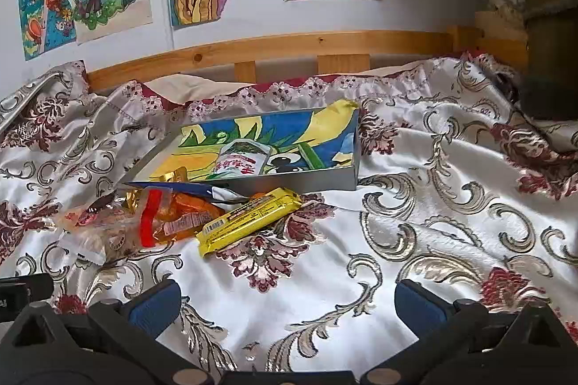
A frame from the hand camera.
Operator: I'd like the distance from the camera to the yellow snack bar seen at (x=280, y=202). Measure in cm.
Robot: 32 centimeters.
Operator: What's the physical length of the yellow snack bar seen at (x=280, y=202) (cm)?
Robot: 11 centimeters.
